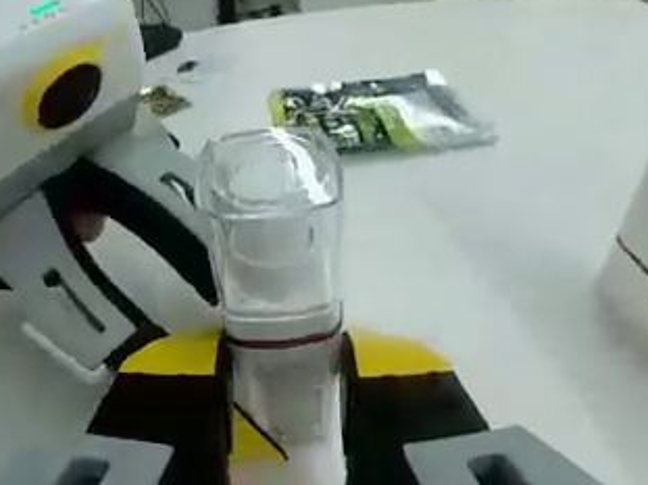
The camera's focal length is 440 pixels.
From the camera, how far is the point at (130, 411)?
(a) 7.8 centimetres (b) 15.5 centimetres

a

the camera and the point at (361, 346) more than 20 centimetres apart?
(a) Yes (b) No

b

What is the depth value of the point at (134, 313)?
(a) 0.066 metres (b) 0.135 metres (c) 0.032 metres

b

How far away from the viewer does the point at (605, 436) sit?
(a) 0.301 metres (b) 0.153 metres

b

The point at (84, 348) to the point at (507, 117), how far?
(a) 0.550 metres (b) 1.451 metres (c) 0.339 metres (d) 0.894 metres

c

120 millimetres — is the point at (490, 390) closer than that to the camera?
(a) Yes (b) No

b

